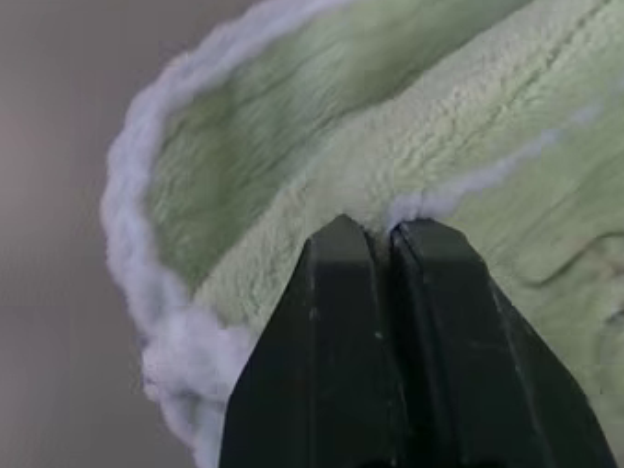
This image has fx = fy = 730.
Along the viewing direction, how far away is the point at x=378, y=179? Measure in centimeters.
10.2 cm
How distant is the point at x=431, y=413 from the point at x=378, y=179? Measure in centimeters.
4.4 cm
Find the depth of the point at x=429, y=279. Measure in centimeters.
7.6 cm
